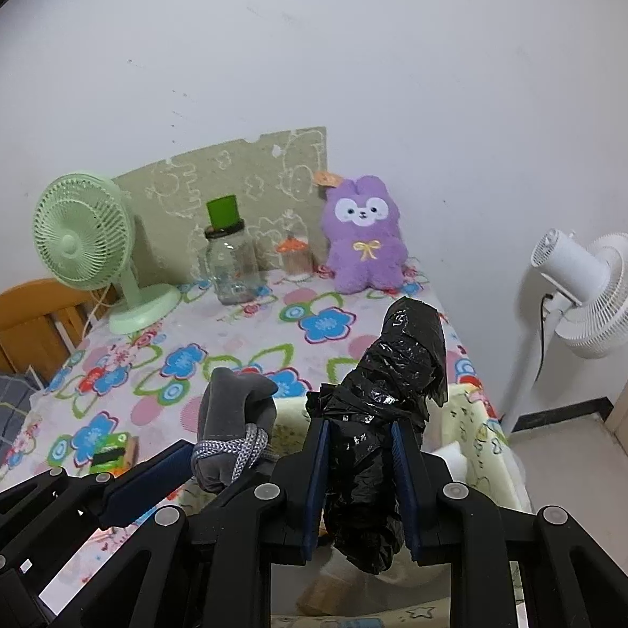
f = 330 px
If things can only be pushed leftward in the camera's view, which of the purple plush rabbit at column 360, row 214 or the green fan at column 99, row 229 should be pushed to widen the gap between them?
the green fan
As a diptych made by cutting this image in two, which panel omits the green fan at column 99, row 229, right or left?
right
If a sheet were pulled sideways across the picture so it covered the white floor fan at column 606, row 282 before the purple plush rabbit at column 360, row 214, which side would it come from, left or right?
right
